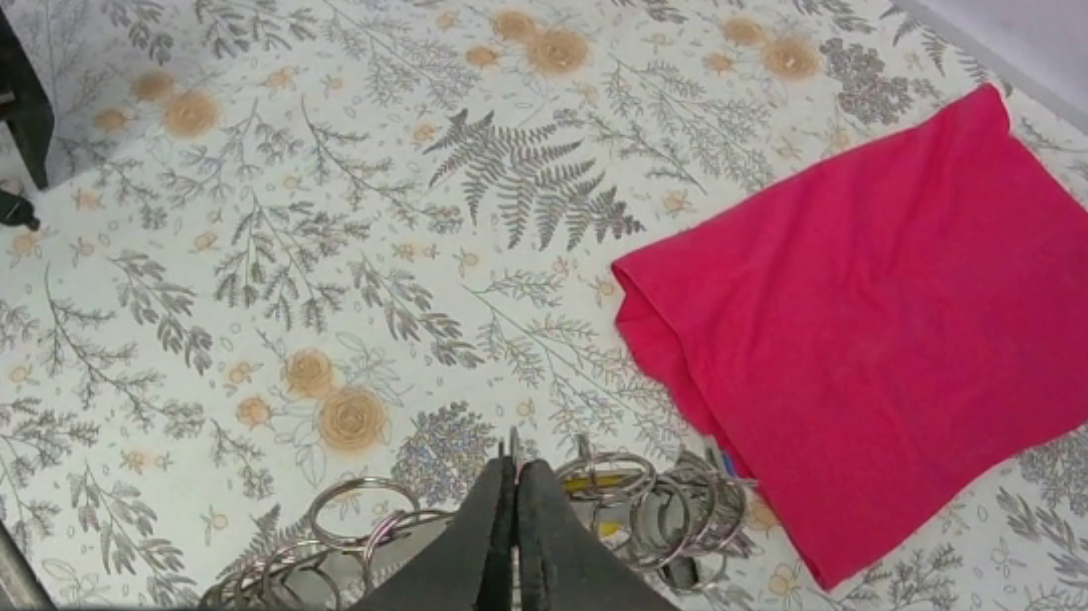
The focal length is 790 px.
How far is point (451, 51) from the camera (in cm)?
57.3
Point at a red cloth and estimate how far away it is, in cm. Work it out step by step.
Position in the image: (912, 314)
Endpoints: (801, 174), (995, 463)
Size in pixels = √((995 − 801)² + (463 − 174)²) = 348 px
Actual size ≈ 21.5 cm
Distance from the camera = focal length × actual size ÷ size in pixels = 790 × 21.5 ÷ 348 = 48.8 cm
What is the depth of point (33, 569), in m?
0.42
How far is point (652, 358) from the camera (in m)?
0.46
